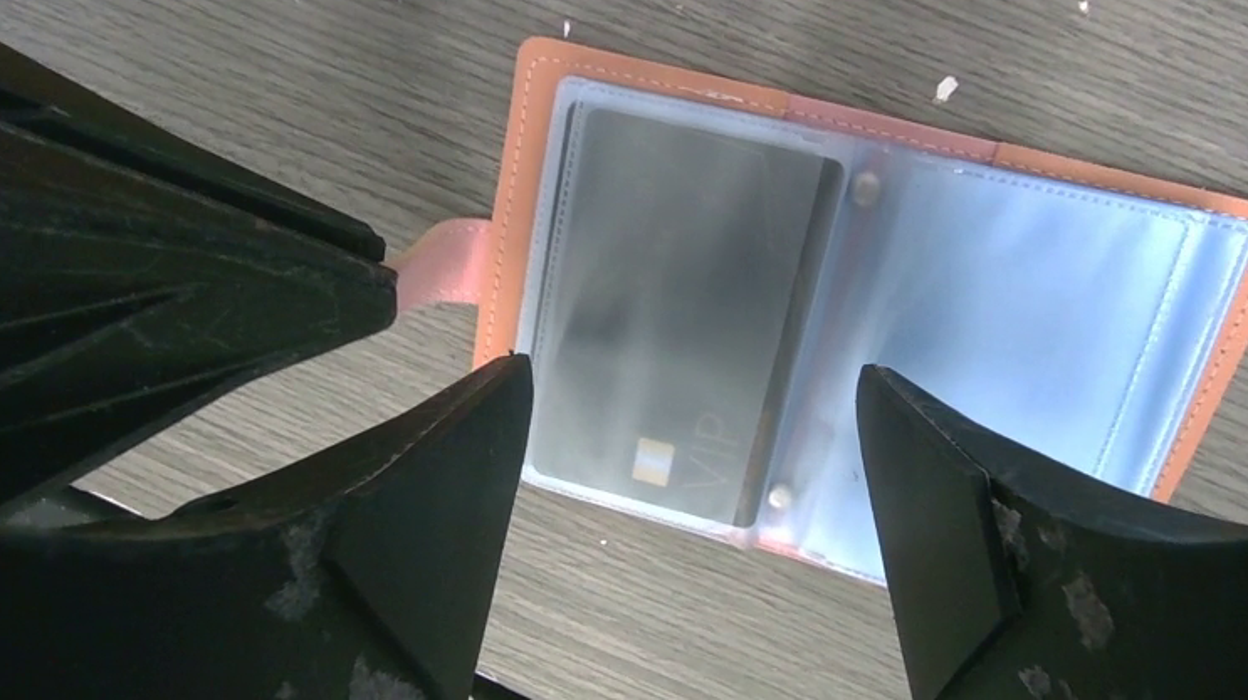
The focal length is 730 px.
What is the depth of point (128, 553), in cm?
4.7
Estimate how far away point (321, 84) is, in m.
0.17
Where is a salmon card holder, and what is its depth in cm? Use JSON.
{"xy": [748, 239], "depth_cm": 15.6}
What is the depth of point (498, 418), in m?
0.13
